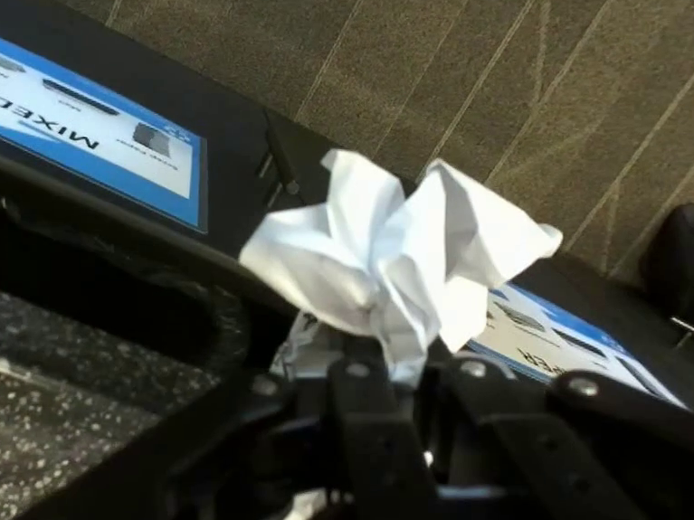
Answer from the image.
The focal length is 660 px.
> What's the camera's distance to the spot at pixel [593, 123], in centimetres?
114.0 cm
> Does the spot at pixel [378, 491] fall at a range of less than 6 cm from the camera?
nope
> Not the pixel distance, the real one: how far is the spot at pixel [360, 59] from the crumpled scrap at pixel [390, 254], in centimetres?
92.4 cm
> Tell which is farther away: the crumpled scrap at pixel [390, 254] or the spot at pixel [310, 129].
the spot at pixel [310, 129]
> Let me know the depth of the spot at pixel [360, 59]. In centimetres, please.
101.4 cm
> Is the spot at pixel [80, 69] nearer to the camera than the spot at pixel [668, 199], or the other way round?
the spot at pixel [80, 69]
> Based on this photo, what's the distance between the spot at pixel [378, 491] and the spot at pixel [131, 109], in centimetres?
49.6 cm
